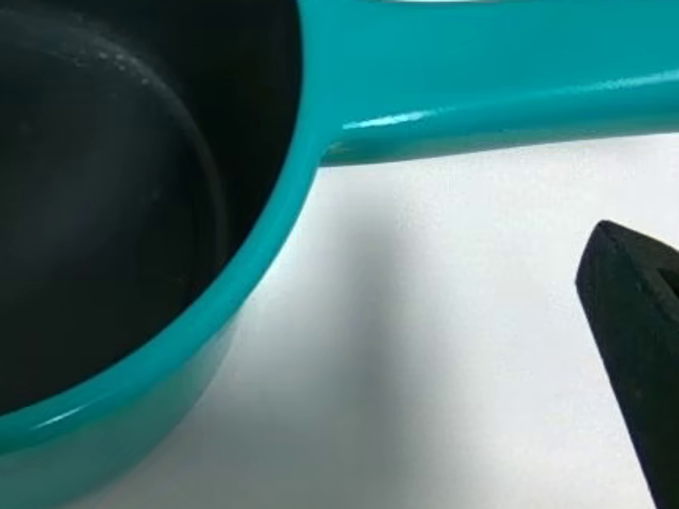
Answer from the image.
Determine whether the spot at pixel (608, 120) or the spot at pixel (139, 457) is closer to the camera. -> In the comparison between the spot at pixel (608, 120) and the spot at pixel (139, 457), the closer to the camera is the spot at pixel (608, 120).
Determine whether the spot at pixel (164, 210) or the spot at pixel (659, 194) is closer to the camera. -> In the comparison between the spot at pixel (164, 210) and the spot at pixel (659, 194), the closer to the camera is the spot at pixel (164, 210).
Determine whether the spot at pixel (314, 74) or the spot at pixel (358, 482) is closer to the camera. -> In the comparison between the spot at pixel (314, 74) and the spot at pixel (358, 482), the closer to the camera is the spot at pixel (314, 74).
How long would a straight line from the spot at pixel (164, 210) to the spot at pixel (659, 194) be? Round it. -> distance from the spot at pixel (164, 210) to the spot at pixel (659, 194) is roughly 4 inches
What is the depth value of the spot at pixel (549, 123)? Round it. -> The distance from the camera to the spot at pixel (549, 123) is 6 inches.
